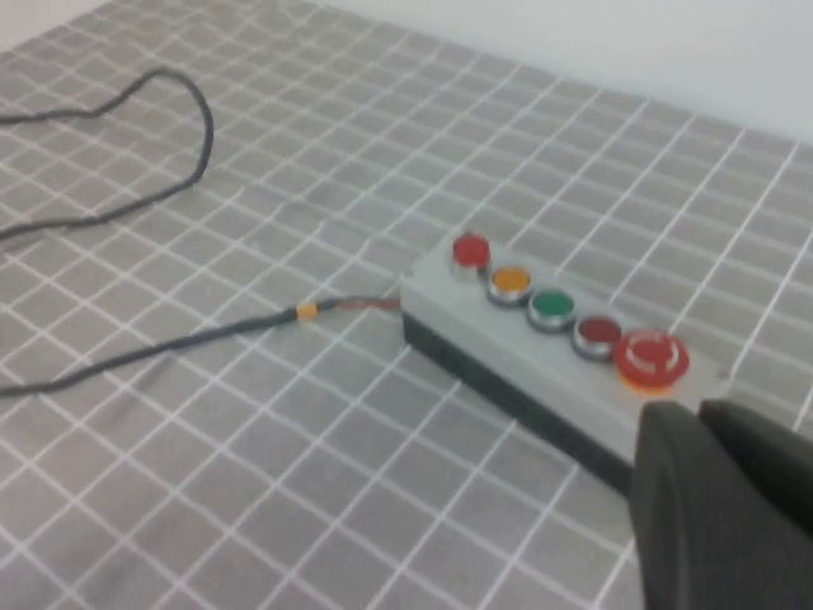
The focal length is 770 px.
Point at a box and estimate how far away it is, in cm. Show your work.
Location: (559, 350)
Endpoints: (510, 414), (594, 296)
Size in pixels = √((594 - 510)² + (414 - 296)²) = 145 px
Actual size ≈ 9.1 cm
Depth = focal length × actual size / size in pixels = 770 × 9.1 / 145 = 48.3 cm
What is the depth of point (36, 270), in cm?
64.1
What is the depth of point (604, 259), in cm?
59.5
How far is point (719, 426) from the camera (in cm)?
9.8
